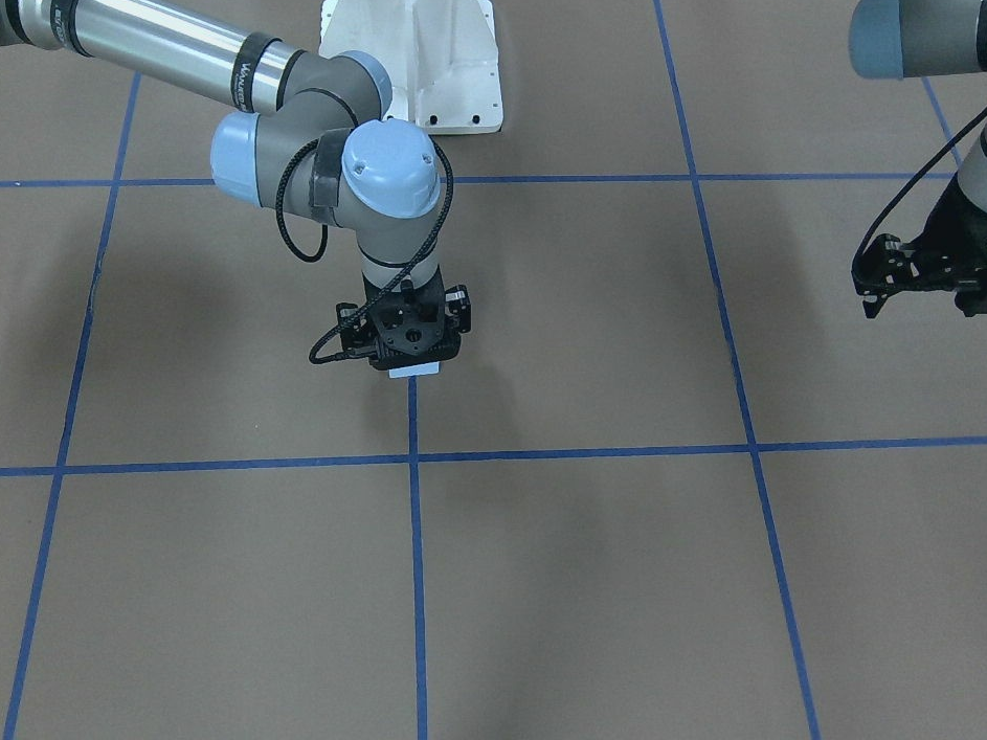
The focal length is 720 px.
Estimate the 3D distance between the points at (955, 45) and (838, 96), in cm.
57.8
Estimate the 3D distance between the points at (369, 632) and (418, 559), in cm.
8.9
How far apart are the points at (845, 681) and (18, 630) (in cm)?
85.8
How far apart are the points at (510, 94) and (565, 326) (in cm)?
38.2
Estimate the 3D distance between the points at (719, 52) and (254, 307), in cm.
81.2
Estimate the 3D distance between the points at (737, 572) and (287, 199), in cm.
61.3
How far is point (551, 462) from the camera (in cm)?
84.0
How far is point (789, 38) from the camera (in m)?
1.145
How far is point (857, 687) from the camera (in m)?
0.755
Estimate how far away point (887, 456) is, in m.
0.863
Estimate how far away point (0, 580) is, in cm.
75.6
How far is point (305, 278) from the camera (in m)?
0.925
